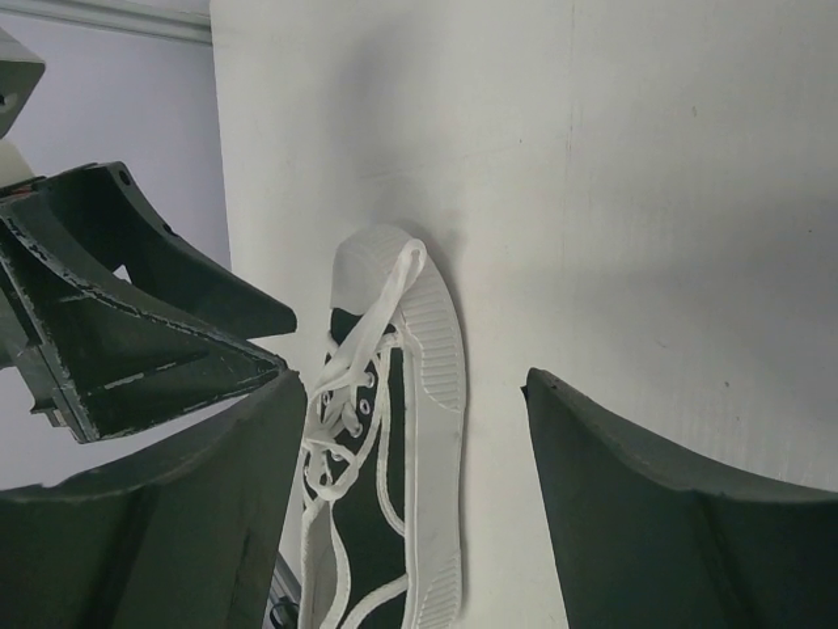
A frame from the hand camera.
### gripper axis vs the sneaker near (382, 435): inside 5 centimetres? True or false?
false

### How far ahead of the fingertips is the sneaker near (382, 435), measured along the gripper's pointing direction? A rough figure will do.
about 0.04 metres

